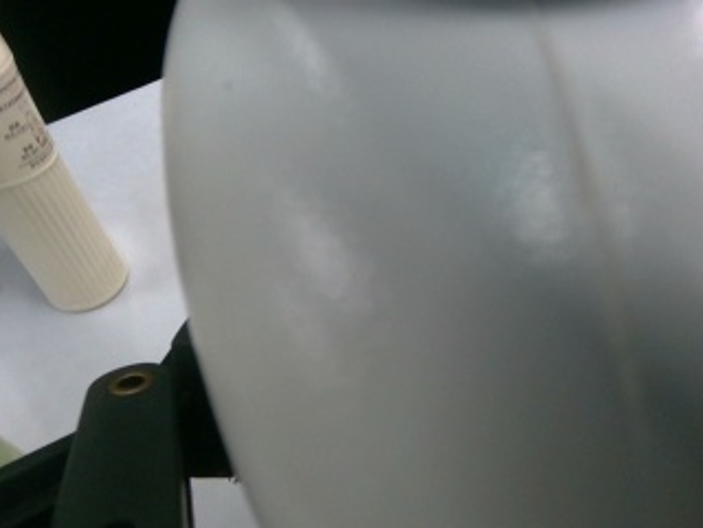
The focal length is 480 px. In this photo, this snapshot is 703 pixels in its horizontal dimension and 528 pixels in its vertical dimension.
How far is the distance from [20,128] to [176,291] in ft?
0.470

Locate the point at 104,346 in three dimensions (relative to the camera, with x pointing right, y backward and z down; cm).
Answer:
(-16.4, -31.8, 5.5)

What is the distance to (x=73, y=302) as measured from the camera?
327 mm

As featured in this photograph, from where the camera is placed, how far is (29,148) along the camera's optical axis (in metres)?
0.248

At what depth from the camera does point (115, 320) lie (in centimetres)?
33.0

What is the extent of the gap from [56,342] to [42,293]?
48 mm

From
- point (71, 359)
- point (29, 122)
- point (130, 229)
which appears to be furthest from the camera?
point (130, 229)

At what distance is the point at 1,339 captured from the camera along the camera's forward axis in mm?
321

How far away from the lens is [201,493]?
0.258m

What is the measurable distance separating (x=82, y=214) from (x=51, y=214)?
2.2cm

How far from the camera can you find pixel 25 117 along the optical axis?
9.51 inches

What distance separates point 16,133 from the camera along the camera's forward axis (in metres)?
0.240

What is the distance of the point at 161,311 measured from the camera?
335mm

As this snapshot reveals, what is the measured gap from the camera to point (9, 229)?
274mm

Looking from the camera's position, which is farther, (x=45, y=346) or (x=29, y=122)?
(x=45, y=346)

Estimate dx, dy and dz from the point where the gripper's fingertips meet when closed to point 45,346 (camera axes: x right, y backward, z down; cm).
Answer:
(-21.3, -20.5, 4.8)

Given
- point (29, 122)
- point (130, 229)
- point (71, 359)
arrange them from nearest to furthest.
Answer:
point (29, 122) < point (71, 359) < point (130, 229)

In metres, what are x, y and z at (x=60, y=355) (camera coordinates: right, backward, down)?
(-0.190, -0.313, 0.060)

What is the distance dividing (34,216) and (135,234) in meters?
0.113

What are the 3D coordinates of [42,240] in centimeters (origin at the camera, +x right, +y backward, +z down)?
(-18.3, -28.4, -1.4)

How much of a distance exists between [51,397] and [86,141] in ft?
0.897

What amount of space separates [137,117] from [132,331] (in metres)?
0.267

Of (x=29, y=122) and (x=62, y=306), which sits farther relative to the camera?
(x=62, y=306)

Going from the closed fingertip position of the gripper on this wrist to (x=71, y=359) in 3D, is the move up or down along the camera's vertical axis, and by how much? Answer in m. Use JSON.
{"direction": "down", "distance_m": 0.056}

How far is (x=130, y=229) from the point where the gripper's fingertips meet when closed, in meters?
0.335
